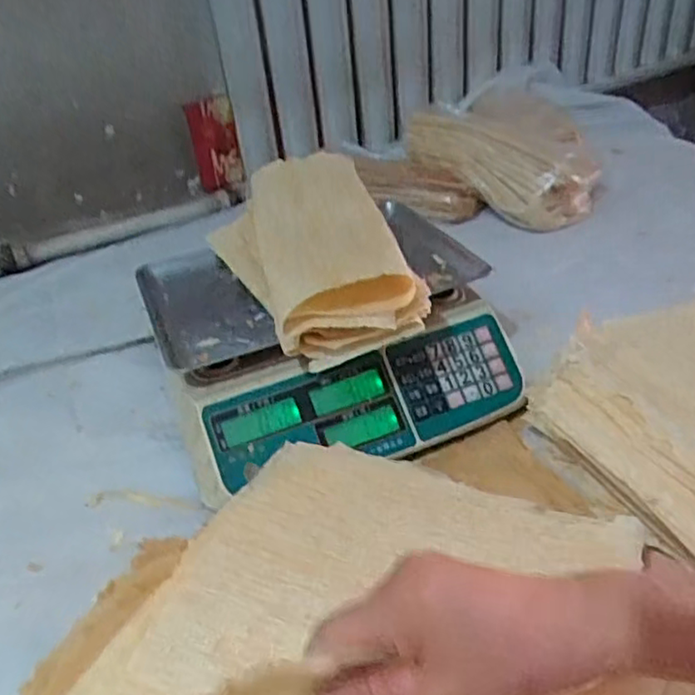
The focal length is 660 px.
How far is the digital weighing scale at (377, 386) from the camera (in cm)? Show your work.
Edges: (162, 358), (491, 270)
True size ≈ 36.4 cm
Apparent size = √((491 - 162)² + (358 - 270)²) = 341 px
Depth = focal length · true size / apparent size = 660 · 36.4 / 341 = 70.5 cm
